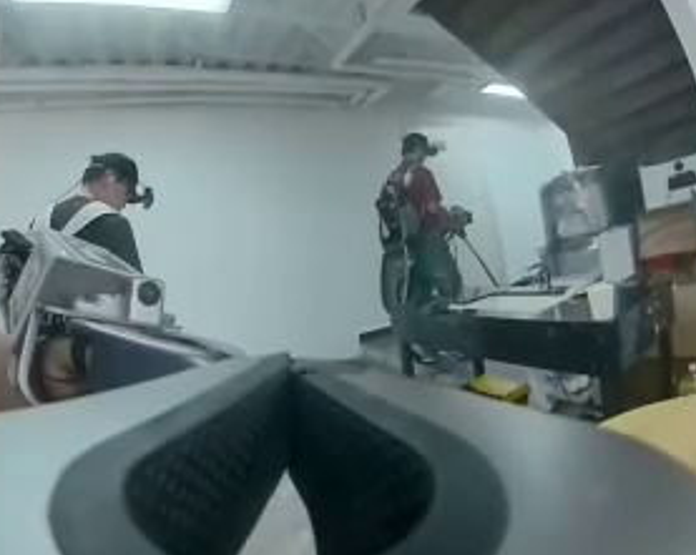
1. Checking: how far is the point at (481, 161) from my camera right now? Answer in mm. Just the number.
4269
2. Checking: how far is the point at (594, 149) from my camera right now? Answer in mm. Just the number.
2986
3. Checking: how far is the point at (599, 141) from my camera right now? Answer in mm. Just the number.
2894
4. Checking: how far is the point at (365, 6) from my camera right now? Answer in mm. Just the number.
2225
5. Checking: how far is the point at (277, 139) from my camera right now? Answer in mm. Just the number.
3127
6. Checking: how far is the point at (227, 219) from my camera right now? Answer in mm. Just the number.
2916
